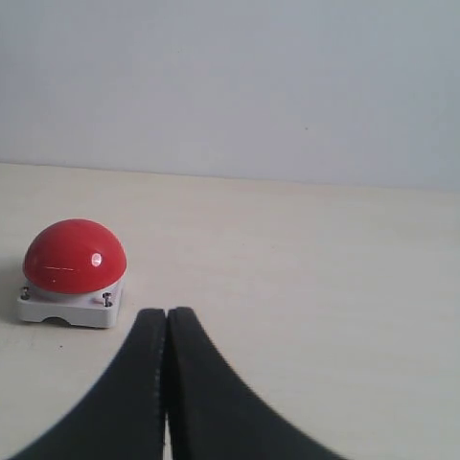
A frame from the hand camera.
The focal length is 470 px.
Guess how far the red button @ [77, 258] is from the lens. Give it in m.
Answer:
0.388 metres
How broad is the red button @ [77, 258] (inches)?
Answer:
3.4 inches
